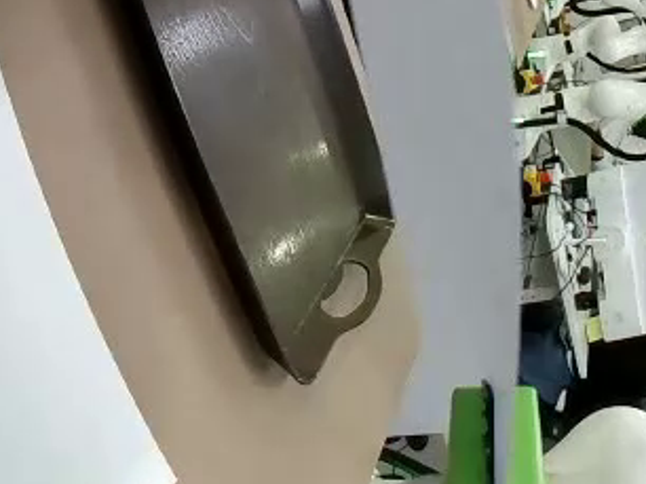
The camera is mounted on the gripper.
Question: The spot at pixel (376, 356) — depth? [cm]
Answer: 73.9cm, roughly.

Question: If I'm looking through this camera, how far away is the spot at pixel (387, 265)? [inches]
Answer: Somewhere near 31.5in.

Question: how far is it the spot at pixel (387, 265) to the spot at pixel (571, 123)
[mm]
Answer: Looks like 1608mm.

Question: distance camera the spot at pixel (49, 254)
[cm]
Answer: Looks like 38.2cm.

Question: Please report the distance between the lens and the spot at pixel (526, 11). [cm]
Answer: Roughly 219.7cm from the viewpoint.

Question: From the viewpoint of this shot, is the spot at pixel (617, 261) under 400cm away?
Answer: Yes.

